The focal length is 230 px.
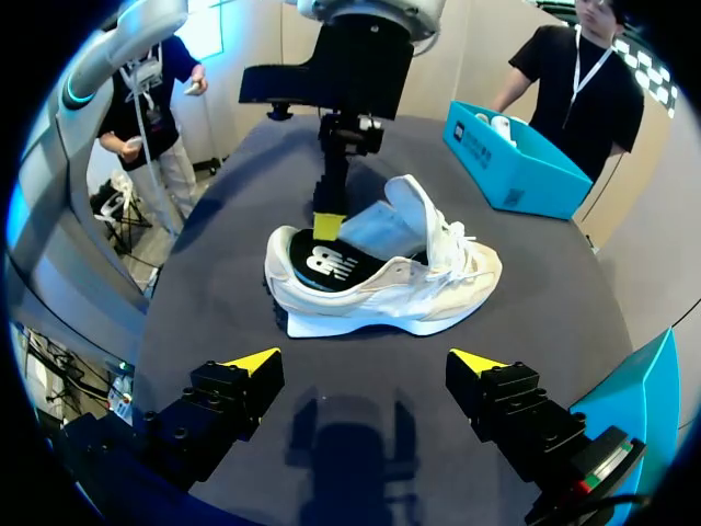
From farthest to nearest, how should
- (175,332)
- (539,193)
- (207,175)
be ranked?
(207,175) > (539,193) > (175,332)

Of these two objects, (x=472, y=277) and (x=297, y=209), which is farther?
(x=297, y=209)

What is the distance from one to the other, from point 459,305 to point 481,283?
1.48 inches

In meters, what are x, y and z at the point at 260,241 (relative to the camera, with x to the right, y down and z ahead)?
(-0.167, -0.044, 0.337)

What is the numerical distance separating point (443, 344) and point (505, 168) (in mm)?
359

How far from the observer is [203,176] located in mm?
1857

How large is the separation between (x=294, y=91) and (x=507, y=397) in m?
0.18

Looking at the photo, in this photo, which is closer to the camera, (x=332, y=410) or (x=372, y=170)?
(x=332, y=410)

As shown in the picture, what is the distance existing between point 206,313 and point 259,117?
6.637 ft

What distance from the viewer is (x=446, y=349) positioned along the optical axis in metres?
0.26

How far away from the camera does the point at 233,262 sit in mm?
312

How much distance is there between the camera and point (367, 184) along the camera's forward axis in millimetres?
434

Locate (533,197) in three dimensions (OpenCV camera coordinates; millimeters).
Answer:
(369, -158, 391)

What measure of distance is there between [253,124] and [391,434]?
2268 millimetres

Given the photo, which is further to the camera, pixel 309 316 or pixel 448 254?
pixel 309 316

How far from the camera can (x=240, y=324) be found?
0.842 ft

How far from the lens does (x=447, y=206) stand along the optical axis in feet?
1.35

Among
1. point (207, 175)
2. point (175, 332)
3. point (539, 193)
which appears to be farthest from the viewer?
point (207, 175)

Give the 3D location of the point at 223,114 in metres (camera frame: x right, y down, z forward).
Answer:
(-1.278, -1.395, 1.430)

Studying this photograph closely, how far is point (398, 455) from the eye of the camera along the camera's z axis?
182 mm

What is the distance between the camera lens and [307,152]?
0.51 metres

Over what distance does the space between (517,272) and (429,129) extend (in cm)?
59.0

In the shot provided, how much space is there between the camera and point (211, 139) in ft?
5.29
